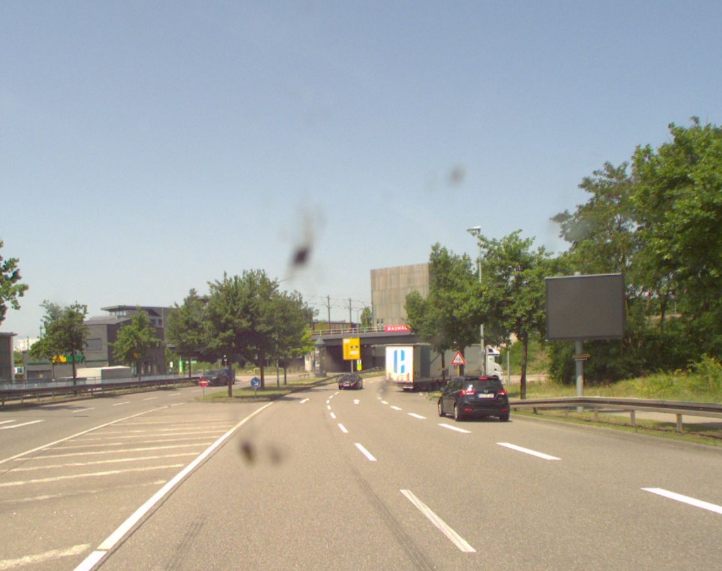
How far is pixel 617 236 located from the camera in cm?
3791

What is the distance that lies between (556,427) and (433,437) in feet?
16.2

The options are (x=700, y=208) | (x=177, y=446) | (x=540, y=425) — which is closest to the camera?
(x=177, y=446)

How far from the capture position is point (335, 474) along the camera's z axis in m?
9.39

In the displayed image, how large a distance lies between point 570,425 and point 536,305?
253 inches

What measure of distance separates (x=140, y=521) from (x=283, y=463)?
470 centimetres

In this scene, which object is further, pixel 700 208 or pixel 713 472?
pixel 700 208

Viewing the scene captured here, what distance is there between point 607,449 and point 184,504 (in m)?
9.47

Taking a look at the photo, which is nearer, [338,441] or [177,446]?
[177,446]

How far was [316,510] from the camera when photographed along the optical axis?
671cm

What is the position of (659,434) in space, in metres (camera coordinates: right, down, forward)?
(6.66, 3.46, 14.95)

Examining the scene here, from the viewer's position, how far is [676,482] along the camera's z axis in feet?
30.0

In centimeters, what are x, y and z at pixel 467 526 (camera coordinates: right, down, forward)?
(104, 243, 620)

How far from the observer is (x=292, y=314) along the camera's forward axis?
5000 cm

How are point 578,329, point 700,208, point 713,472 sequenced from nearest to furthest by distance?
point 713,472 < point 700,208 < point 578,329

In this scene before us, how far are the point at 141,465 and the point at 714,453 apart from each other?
35.6 ft

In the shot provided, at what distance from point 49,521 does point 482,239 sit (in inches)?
907

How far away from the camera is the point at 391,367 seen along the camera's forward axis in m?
51.4

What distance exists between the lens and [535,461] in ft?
36.8

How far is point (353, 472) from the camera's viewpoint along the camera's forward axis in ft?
31.9

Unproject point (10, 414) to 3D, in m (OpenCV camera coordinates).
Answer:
(-14.27, 5.08, 22.54)

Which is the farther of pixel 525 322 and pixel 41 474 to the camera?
pixel 525 322

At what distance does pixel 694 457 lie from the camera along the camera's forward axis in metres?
12.1
